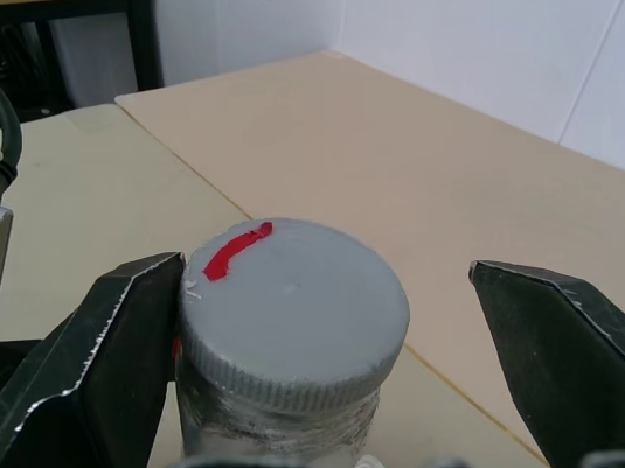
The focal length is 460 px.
For this photo, is point x=345, y=441 or point x=234, y=205 closer to the camera?
Answer:
Looks like point x=345, y=441.
How much distance separates the camera from the lid at x=292, y=304? (in centimeters) Round it.
Answer:
Depth: 8 cm.
how far between point x=536, y=399 and the lid at x=292, y=304
(in centimeters) Round it.
Answer:
I'd say 4 cm.
How far would I have to move to get from point x=212, y=305 to point x=533, y=344 in a straight line? (in centimeters) Round it.
Answer:
Close to 6 cm.
Estimate how far from the lens point x=536, y=399 is. (in centimeters) Round it.
Answer:
Looks like 8 cm.
